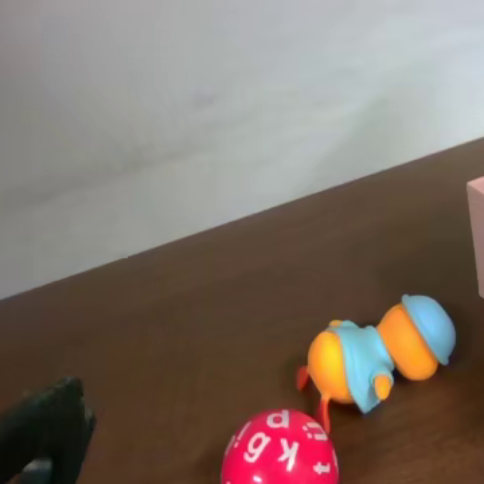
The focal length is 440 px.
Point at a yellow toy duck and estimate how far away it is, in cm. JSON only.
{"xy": [358, 354], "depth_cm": 28.7}
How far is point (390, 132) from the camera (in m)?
0.611
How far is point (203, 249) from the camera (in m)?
0.582
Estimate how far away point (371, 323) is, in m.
0.366
